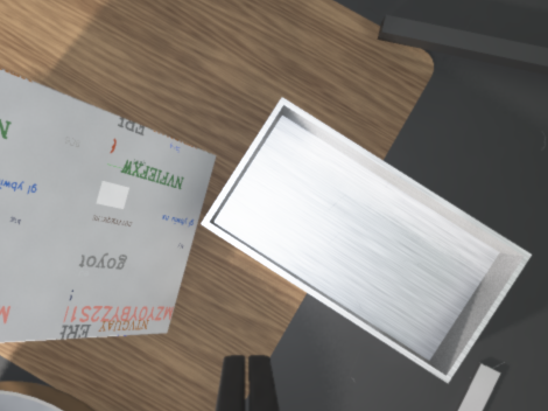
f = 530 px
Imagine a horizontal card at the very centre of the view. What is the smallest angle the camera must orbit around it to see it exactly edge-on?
89°
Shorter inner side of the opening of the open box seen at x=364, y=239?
83 mm
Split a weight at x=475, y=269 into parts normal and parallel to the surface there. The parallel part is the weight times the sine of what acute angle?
0°
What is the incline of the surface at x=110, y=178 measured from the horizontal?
58°
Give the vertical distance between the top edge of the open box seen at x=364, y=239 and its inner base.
33 mm
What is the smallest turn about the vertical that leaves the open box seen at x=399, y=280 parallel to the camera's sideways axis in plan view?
33°
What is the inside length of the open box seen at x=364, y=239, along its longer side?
165 mm
